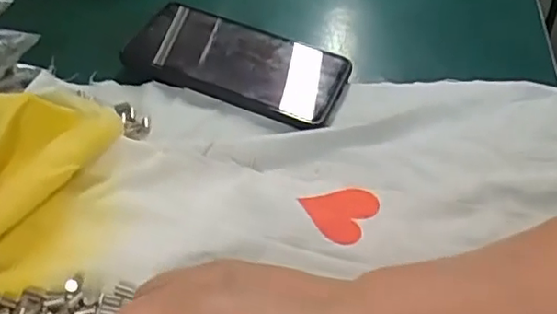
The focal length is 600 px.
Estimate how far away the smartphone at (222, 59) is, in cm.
45.4
